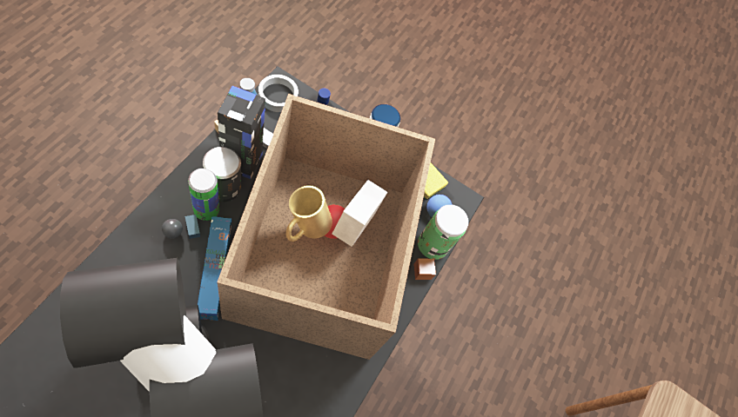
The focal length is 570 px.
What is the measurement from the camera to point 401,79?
2250mm

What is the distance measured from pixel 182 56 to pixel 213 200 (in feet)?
3.88

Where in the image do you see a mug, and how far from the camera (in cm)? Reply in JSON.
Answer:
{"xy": [308, 206], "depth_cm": 115.4}

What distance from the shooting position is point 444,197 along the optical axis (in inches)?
49.52

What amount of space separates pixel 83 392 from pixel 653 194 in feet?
6.84

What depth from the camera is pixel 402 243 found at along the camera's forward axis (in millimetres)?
1062

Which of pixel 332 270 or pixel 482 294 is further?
pixel 482 294

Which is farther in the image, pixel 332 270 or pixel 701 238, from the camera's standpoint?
pixel 701 238

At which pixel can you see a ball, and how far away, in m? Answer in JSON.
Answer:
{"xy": [171, 228], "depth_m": 1.121}

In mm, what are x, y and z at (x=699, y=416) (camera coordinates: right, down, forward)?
(797, 503, 1365)

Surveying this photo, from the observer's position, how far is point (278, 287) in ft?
3.76

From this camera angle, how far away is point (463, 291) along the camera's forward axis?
6.218 feet

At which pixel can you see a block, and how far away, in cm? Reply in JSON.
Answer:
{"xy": [358, 213], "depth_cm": 108.8}

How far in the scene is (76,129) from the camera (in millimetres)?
1881

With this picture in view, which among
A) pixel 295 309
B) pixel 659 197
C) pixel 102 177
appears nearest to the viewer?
pixel 295 309

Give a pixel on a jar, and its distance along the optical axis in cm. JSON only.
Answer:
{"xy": [443, 232], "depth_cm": 113.1}

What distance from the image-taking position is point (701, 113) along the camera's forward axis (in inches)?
98.32

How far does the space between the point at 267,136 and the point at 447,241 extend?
1.545ft

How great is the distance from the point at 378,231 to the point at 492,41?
151.5 cm

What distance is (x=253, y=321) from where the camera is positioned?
1.07 meters

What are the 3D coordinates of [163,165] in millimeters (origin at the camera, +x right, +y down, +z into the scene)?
(-686, -144, 1885)
